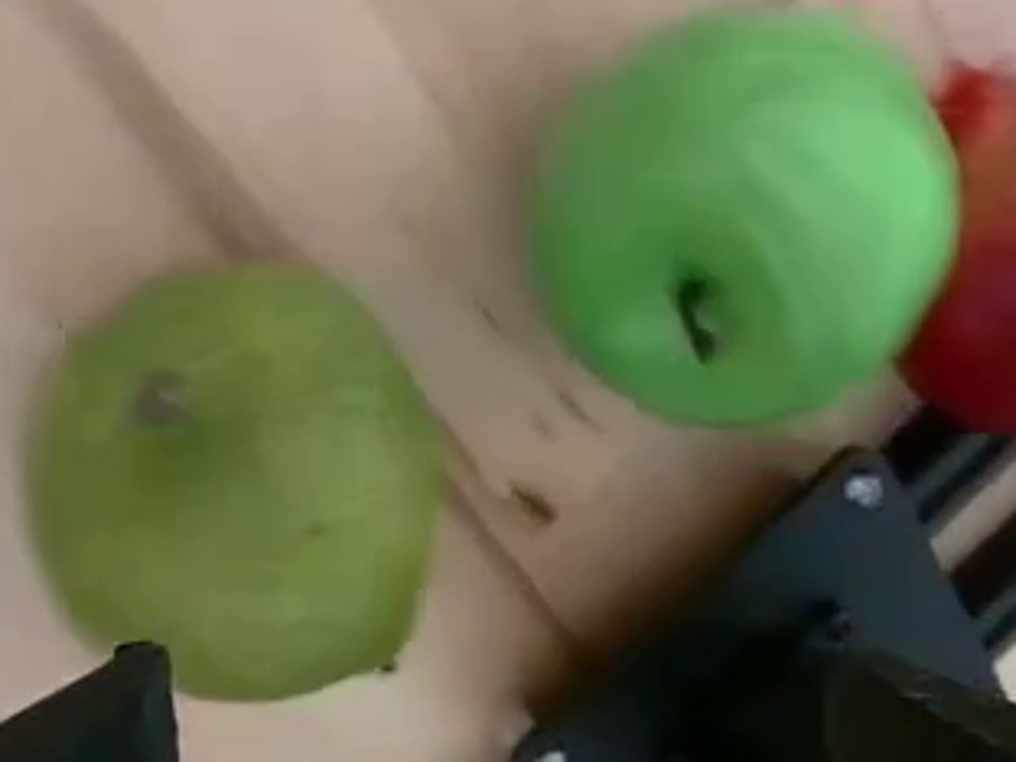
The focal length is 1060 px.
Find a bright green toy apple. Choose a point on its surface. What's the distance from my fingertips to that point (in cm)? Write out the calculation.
Where the fingertips would meet: at (521, 683), depth ≈ 10.9 cm
Bright green toy apple: at (747, 157), depth ≈ 18.2 cm
Ahead = object depth - fingertip depth = 18.2 - 10.9 = 7.3 cm
Right of the fingertips ≈ 4.7 cm
Down from the fingertips ≈ -7.9 cm
Distance = √(ahead² + right² + down²) = √(7.3² + 4.7² + (-7.9)²) = 11.7 cm
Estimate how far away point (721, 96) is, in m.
0.183
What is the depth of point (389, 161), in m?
0.226
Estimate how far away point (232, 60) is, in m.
0.209
